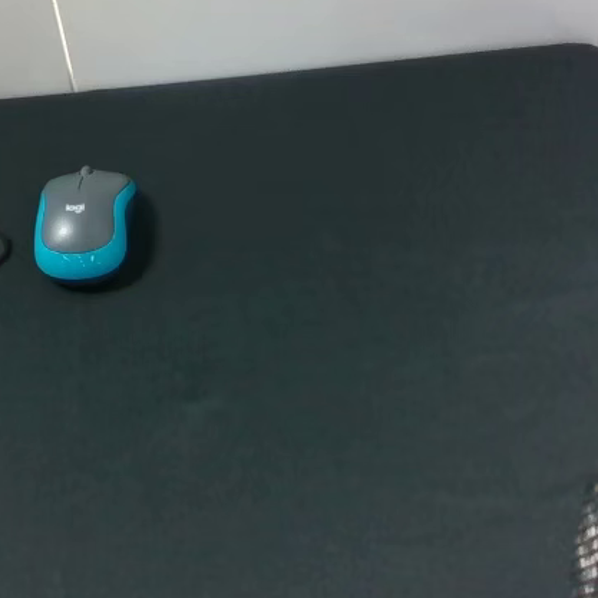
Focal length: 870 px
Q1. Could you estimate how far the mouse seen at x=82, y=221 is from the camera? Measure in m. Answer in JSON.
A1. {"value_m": 0.496}

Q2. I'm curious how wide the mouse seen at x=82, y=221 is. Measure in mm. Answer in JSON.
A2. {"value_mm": 55}

